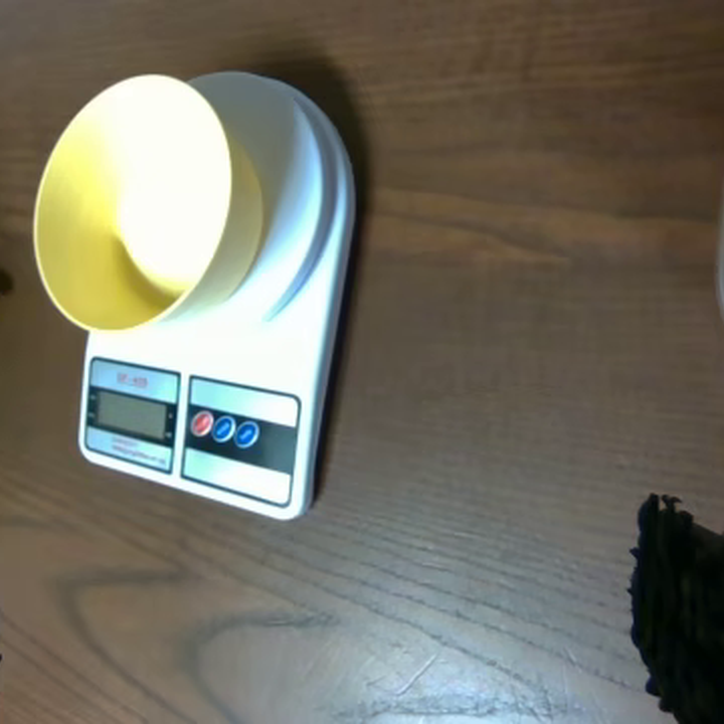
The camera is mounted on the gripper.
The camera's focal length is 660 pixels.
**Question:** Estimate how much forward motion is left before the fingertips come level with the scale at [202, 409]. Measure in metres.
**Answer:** About 0.226 m.

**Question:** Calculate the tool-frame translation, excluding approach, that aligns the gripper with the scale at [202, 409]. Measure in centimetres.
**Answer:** Left 4.6 cm / down 9.4 cm.

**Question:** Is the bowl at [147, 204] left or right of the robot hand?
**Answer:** Left.

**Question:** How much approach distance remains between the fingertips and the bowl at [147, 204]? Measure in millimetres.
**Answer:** About 272 mm.

